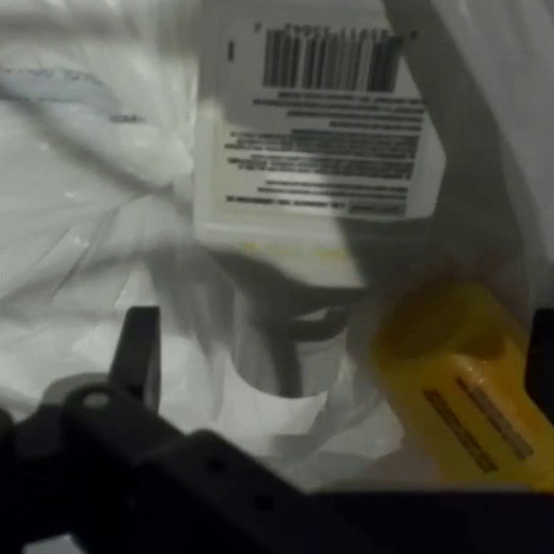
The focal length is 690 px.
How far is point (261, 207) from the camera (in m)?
0.15
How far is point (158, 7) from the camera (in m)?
0.17
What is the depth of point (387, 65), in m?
0.14
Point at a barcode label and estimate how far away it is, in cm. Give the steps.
Position in the image: (346, 62)
Endpoints: (264, 57), (399, 63)
Span in the image = √((399 - 264)² + (63 - 57)²) = 135 px
Actual span ≈ 2.7 cm
Depth = focal length · actual span / span in the image = 690 · 2.7 / 135 = 13.8 cm
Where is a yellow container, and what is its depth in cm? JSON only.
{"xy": [450, 342], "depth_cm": 17.8}
